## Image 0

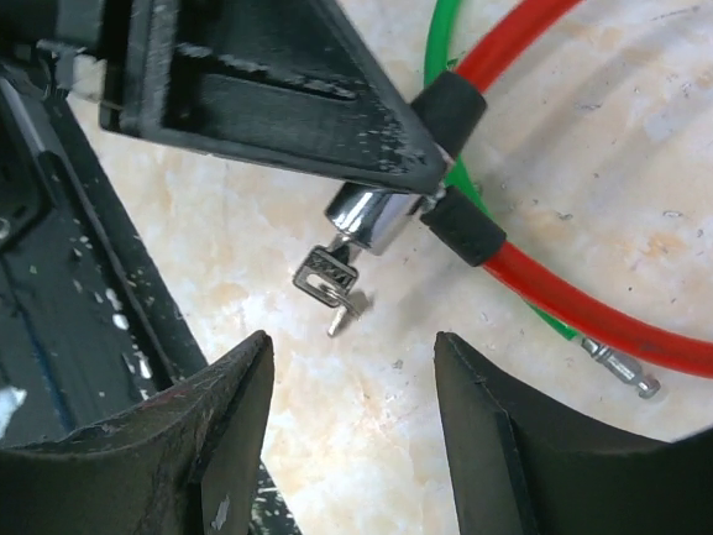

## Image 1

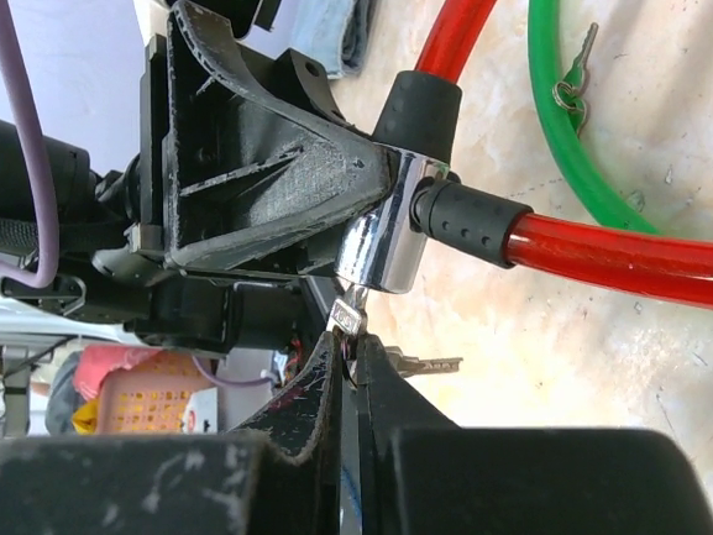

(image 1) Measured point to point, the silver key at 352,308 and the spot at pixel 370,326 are 9 in apart.
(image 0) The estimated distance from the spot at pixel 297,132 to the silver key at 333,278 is 2 in.
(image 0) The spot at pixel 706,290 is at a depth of 8 in.
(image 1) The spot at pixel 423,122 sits 5 in from the camera.
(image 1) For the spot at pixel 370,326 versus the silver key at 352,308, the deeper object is the spot at pixel 370,326.
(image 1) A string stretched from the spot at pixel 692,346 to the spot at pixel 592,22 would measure 6 in.
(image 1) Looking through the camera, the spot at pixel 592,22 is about 8 in away.
